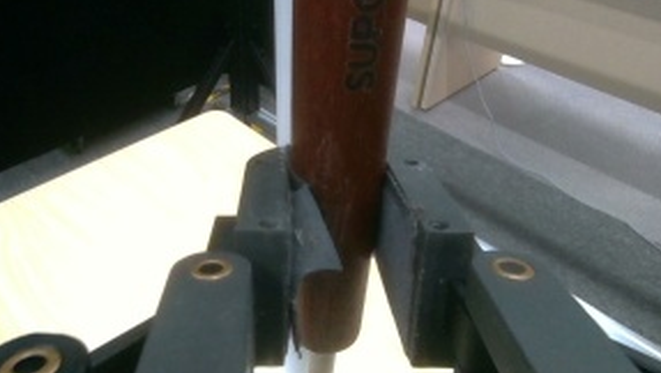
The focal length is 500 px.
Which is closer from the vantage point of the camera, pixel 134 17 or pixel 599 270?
pixel 134 17

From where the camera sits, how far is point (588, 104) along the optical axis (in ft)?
7.260

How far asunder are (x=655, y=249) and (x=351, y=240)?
1.795m

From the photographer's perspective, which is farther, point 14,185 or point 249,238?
point 14,185

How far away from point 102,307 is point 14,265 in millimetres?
116

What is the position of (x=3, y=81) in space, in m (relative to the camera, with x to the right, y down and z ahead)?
(-0.702, -0.223, 0.998)

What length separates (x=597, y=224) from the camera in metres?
1.665

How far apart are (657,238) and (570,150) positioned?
0.439 metres

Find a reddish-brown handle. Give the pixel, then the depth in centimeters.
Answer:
(353, 74), 8.0 centimeters

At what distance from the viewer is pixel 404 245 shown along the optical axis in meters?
0.083

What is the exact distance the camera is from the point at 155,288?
0.488 meters

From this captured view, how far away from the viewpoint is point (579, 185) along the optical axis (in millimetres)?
1799

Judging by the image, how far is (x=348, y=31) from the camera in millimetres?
77

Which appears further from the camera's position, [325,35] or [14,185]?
[14,185]

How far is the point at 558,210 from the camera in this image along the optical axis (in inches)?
66.82

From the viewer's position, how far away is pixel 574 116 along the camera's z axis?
213.3 centimetres

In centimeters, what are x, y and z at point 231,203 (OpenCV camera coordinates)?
(-11.8, 2.0, 58.8)

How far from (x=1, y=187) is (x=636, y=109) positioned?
2426 mm
